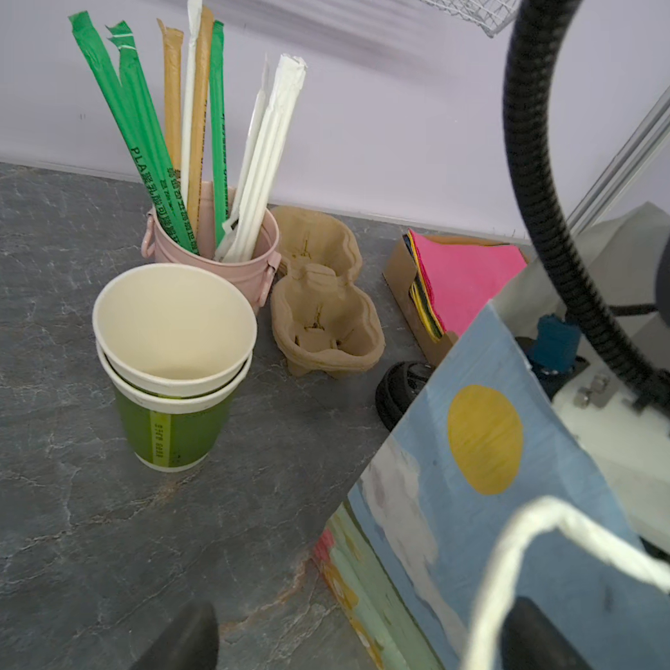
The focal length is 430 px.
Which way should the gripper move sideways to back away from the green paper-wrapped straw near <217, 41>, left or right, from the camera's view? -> right
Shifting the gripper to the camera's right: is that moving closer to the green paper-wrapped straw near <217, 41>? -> no
